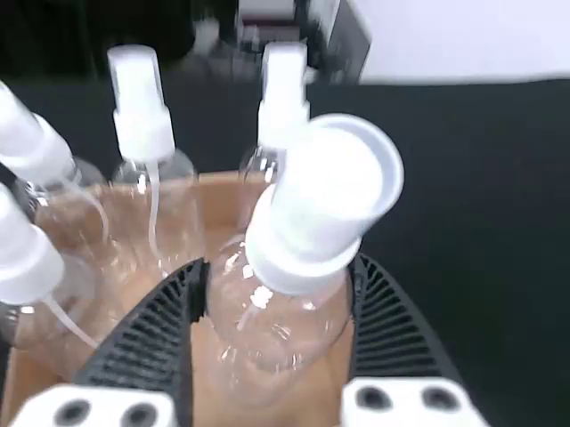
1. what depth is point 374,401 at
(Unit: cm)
7.8
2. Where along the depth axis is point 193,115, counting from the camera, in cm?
34.9
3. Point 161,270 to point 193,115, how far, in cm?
15.7
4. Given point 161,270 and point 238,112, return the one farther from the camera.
point 238,112
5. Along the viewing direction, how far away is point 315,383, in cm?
22.5
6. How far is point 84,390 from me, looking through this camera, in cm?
7.5
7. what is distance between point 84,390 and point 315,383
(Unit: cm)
17.2
